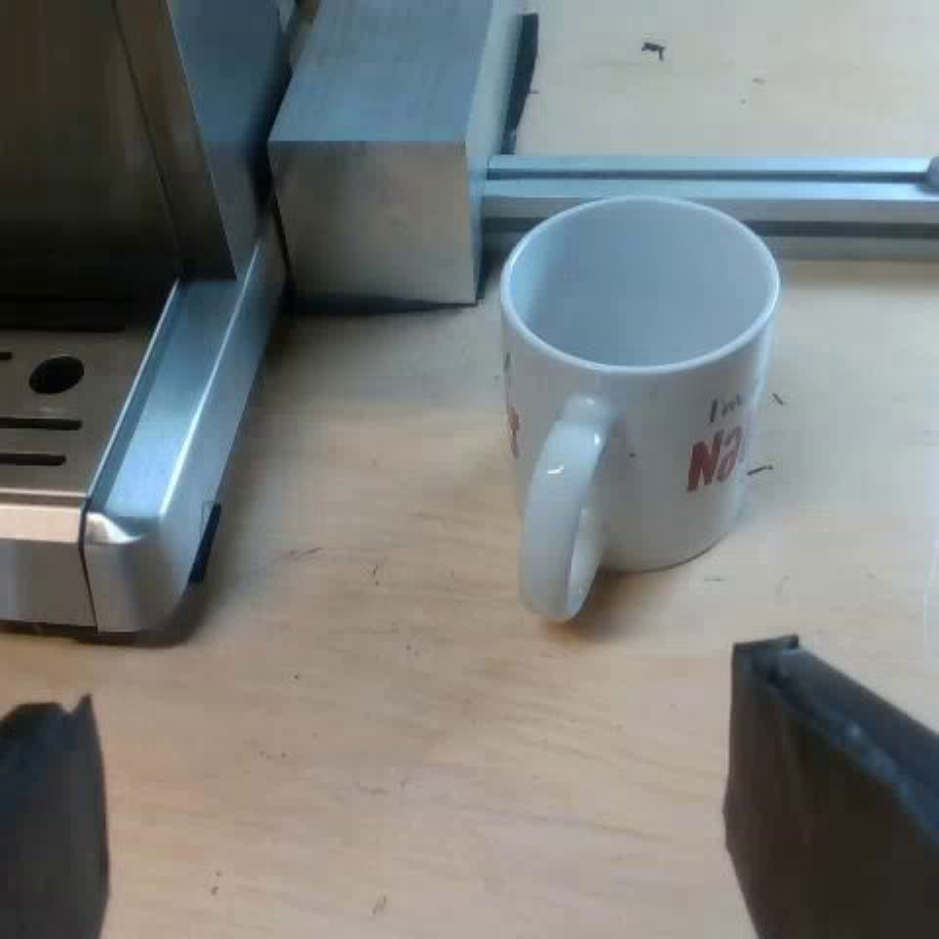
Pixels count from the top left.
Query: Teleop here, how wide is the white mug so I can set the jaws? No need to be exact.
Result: 7 cm
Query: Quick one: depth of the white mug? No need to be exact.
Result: 34 cm
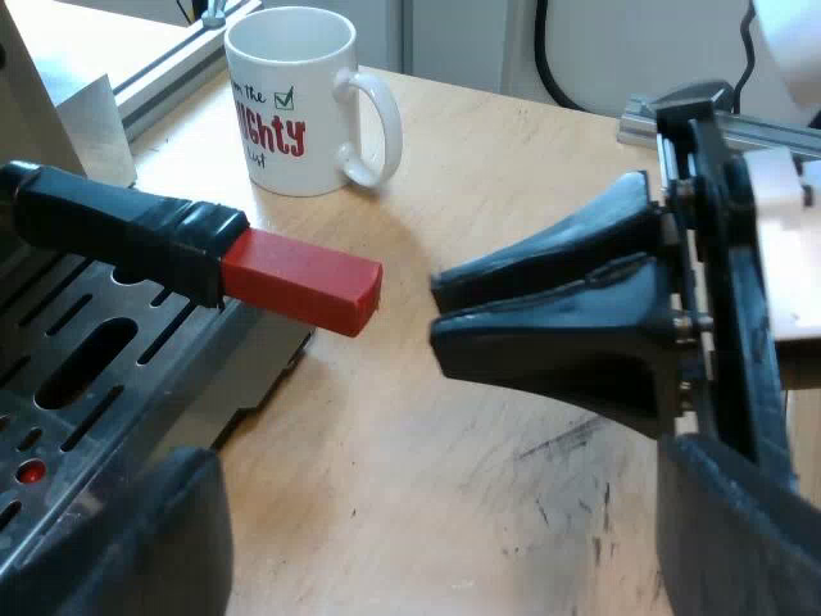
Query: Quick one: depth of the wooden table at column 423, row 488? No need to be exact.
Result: 36 cm
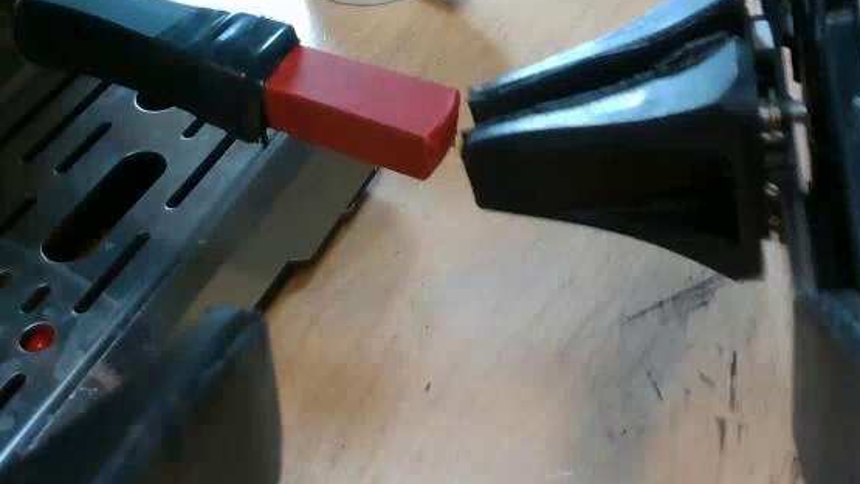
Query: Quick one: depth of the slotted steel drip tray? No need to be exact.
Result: 34 cm
